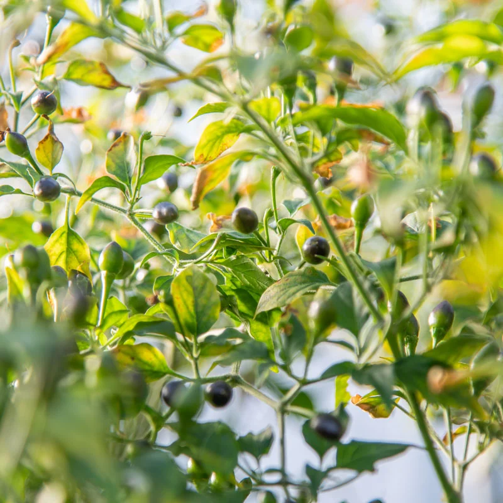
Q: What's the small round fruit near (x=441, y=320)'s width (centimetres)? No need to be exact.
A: 1 cm
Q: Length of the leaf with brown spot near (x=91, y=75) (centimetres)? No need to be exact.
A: 3 cm
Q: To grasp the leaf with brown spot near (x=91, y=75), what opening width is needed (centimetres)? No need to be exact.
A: 1 cm
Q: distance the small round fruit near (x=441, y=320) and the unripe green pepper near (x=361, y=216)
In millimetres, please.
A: 48 mm
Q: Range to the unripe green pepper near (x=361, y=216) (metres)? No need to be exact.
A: 0.35 m
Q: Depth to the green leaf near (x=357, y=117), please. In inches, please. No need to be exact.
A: 12 in
